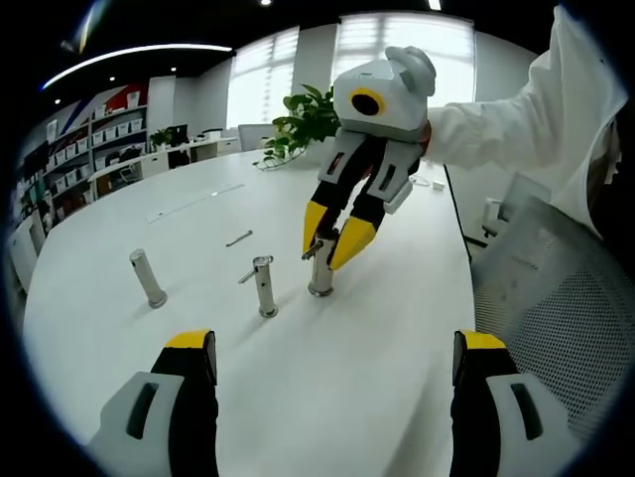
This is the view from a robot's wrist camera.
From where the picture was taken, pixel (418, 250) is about 32.4 centimeters away.
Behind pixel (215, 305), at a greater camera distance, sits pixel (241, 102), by 277.7 centimeters.
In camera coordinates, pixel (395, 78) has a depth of 11.1 centimeters.
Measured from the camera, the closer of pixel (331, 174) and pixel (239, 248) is pixel (331, 174).
